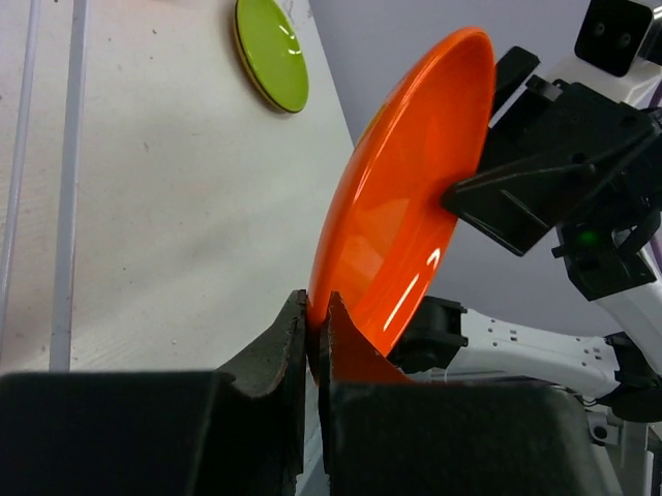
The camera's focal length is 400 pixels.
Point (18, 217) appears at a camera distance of 0.238m.
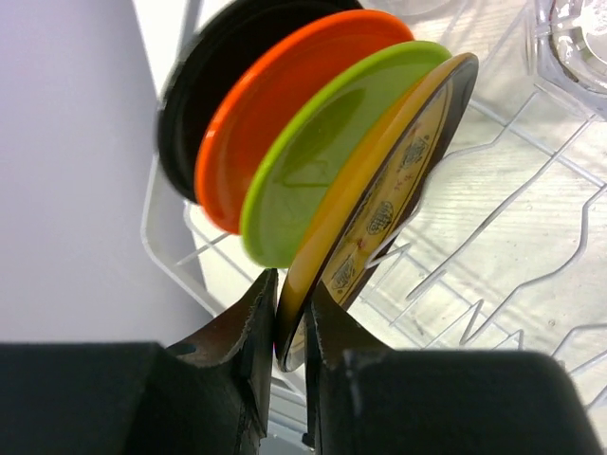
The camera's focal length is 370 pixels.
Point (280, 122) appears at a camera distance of 0.175m.
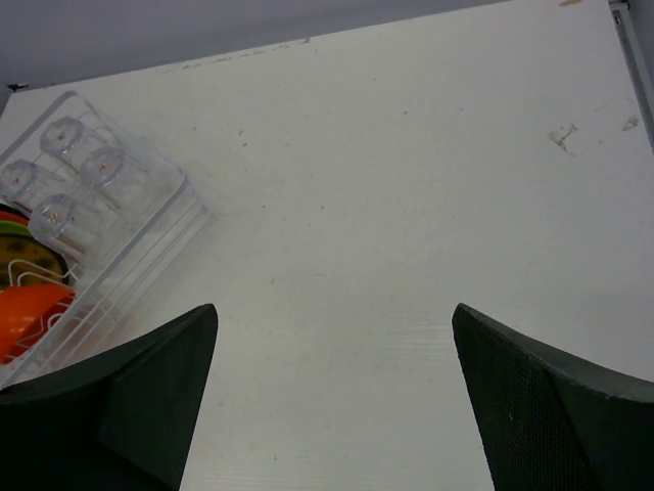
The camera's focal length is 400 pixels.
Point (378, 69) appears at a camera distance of 0.606m.
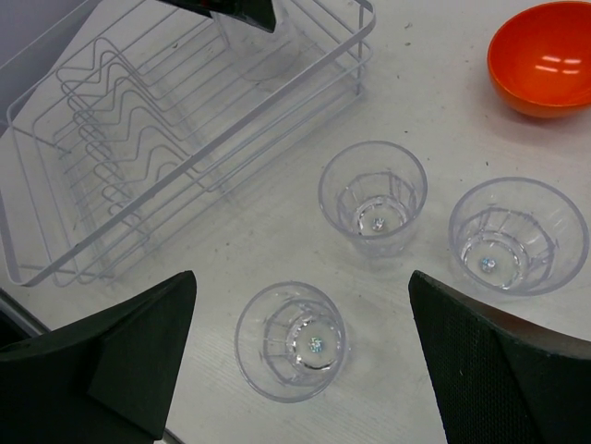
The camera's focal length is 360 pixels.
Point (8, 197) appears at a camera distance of 0.529m.
